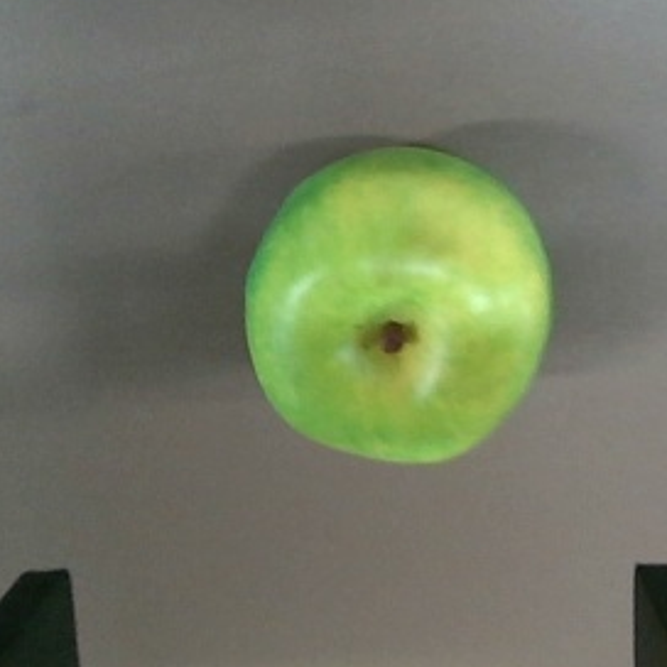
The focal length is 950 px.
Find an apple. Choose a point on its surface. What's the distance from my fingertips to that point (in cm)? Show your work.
Where the fingertips would meet: pixel (355, 584), depth ≈ 16.4 cm
Apple: pixel (398, 302), depth ≈ 22.4 cm
Ahead = object depth − fingertip depth = 22.4 − 16.4 = 6.0 cm
Right of the fingertips ≈ 0.6 cm
Down from the fingertips ≈ -4.5 cm
Straight-line distance = √(ahead² + right² + down²) = √(6.0² + 0.6² + (-4.5)²) = 7.5 cm
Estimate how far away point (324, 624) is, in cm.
33.6
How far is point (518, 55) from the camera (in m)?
0.27
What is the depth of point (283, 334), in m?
0.23
